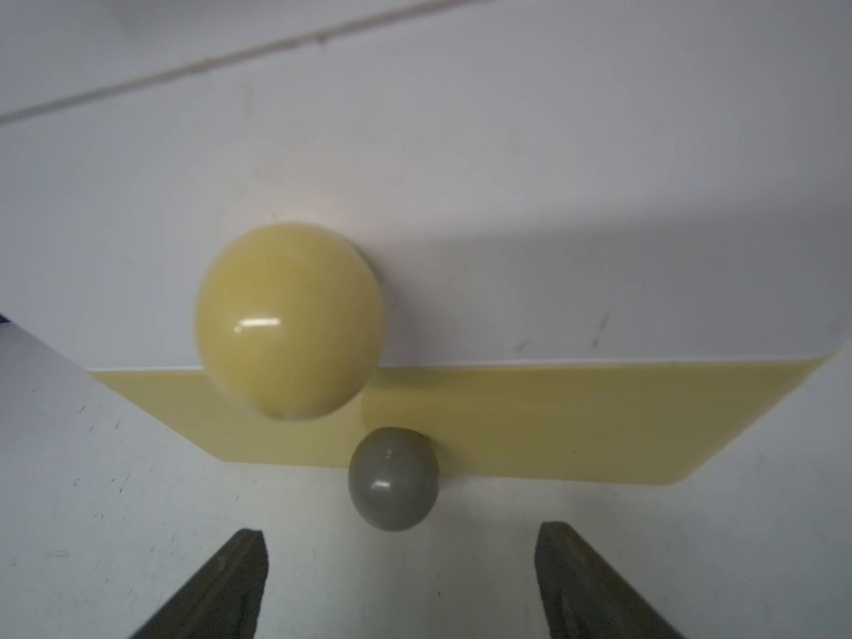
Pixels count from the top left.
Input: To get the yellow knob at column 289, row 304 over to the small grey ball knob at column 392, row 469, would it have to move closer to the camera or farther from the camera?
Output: farther
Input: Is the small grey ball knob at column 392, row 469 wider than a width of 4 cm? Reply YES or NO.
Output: NO
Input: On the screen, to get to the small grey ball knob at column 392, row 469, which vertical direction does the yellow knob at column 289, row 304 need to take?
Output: down
